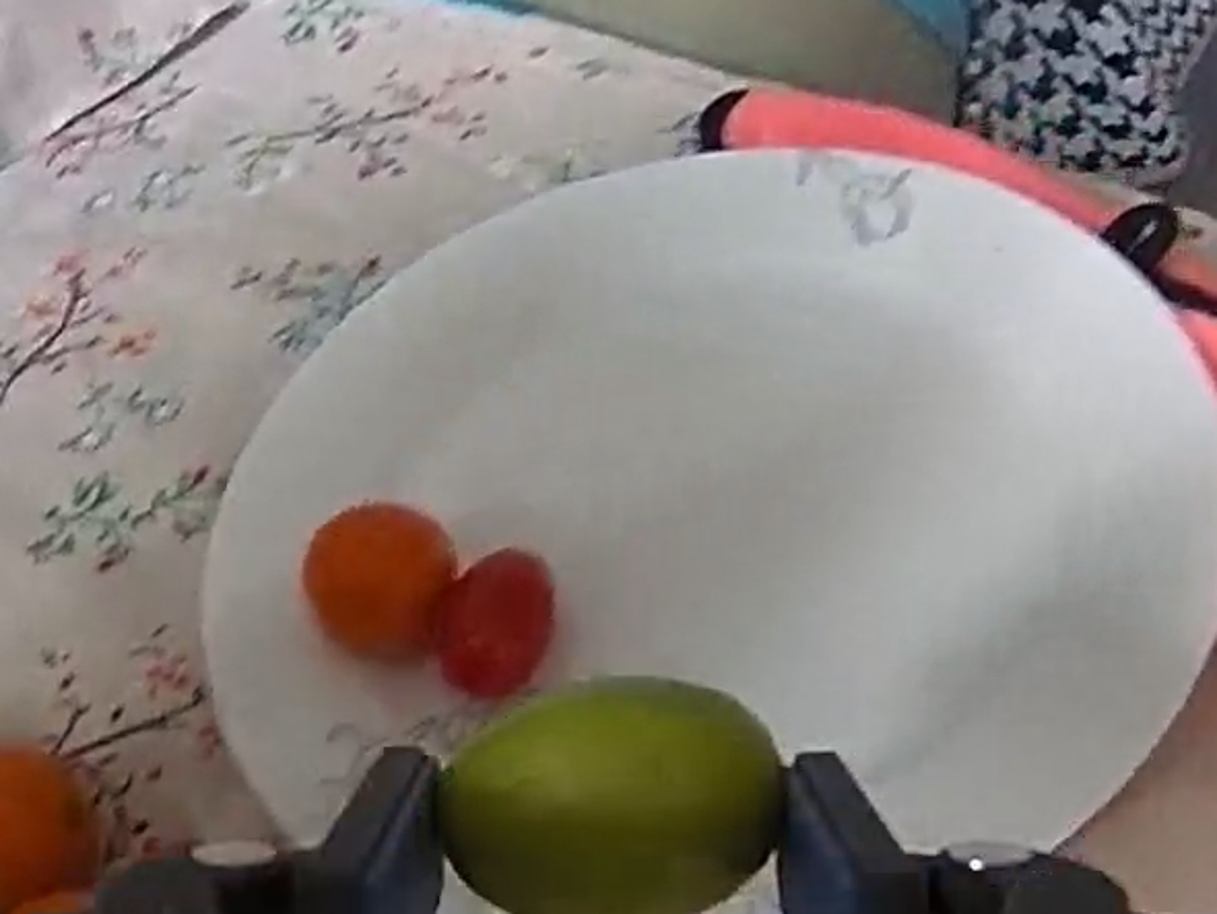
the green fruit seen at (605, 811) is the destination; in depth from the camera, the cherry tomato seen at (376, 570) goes closer
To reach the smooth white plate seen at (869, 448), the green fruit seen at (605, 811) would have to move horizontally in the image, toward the right.
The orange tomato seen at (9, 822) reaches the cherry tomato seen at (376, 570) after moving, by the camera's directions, 0.064 m to the right, 0.044 m up and 0.035 m forward.
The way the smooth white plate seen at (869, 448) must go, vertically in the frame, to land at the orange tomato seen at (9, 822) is down.
